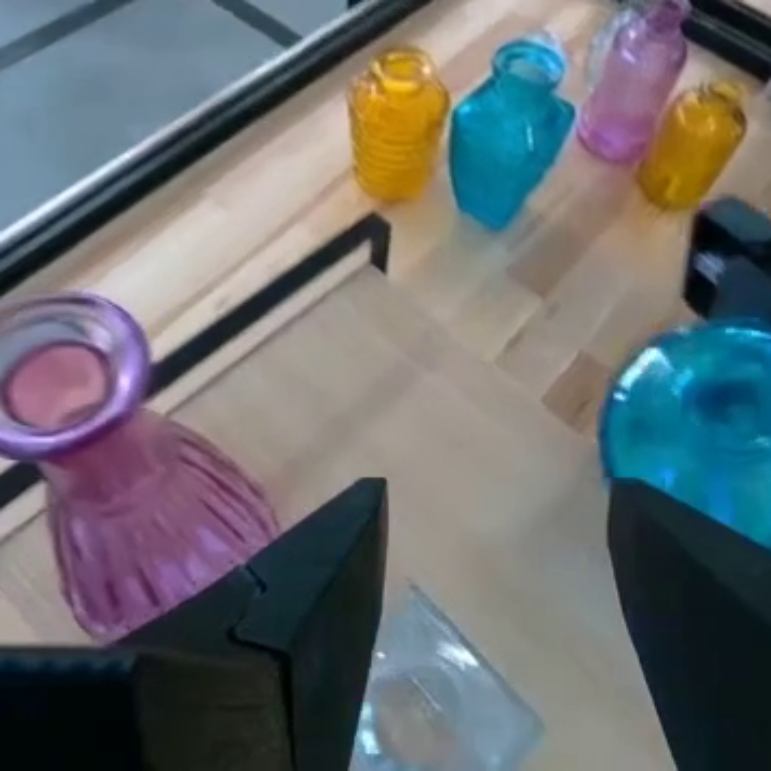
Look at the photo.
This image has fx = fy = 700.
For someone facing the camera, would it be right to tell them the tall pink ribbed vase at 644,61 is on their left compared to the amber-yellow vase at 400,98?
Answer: yes
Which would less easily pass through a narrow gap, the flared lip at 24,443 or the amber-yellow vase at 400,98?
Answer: the amber-yellow vase
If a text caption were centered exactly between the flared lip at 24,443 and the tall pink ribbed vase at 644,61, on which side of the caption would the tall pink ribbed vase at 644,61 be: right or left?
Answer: right
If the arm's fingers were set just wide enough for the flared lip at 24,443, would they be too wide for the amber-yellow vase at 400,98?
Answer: no
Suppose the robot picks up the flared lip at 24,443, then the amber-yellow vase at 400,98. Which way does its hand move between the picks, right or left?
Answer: right
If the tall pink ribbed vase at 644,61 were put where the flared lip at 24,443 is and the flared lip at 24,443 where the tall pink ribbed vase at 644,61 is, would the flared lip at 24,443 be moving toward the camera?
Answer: no
